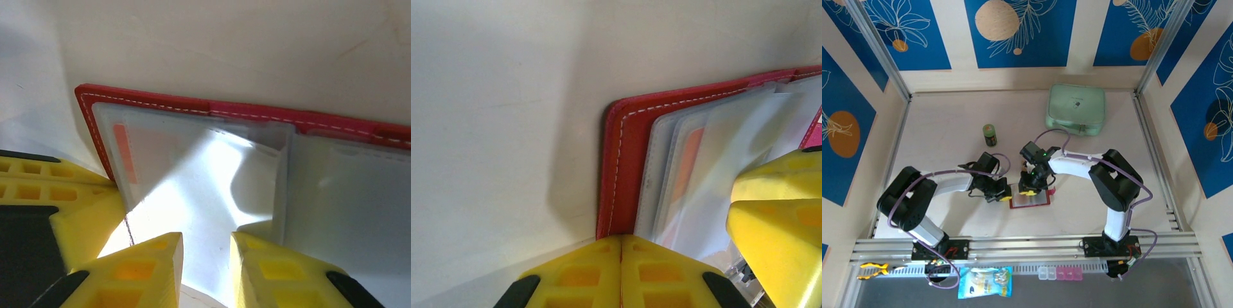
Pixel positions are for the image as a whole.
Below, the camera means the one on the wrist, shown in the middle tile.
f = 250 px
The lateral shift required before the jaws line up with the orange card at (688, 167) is 2.3 cm right.
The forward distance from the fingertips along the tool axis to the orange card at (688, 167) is 0.7 cm.
